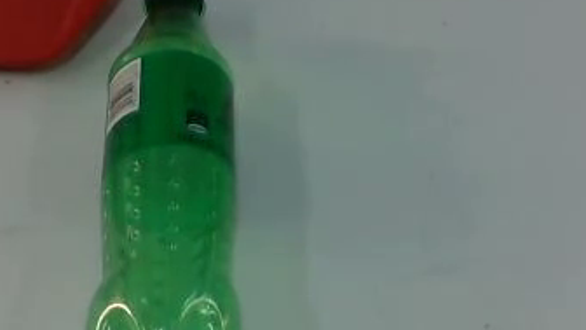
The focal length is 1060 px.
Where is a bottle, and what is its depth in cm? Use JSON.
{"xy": [163, 325], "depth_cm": 40.7}
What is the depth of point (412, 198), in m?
0.510
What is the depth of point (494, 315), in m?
0.466
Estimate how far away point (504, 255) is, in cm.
48.7
